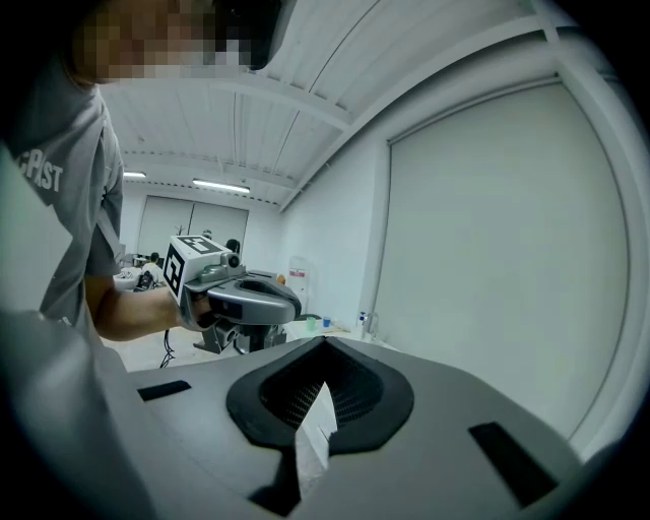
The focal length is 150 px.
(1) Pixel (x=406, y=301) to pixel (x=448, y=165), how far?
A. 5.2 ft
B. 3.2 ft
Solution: B. 3.2 ft
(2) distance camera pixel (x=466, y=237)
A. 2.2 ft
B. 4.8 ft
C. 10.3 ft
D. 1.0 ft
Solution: A. 2.2 ft
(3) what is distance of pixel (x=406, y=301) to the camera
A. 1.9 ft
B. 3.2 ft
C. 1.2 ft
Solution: B. 3.2 ft
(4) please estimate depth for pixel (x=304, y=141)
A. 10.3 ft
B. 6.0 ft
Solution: B. 6.0 ft
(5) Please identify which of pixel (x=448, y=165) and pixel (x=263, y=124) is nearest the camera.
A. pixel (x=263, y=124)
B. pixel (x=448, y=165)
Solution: B. pixel (x=448, y=165)
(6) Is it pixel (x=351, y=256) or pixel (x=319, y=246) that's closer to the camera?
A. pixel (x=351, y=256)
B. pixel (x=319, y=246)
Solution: A. pixel (x=351, y=256)
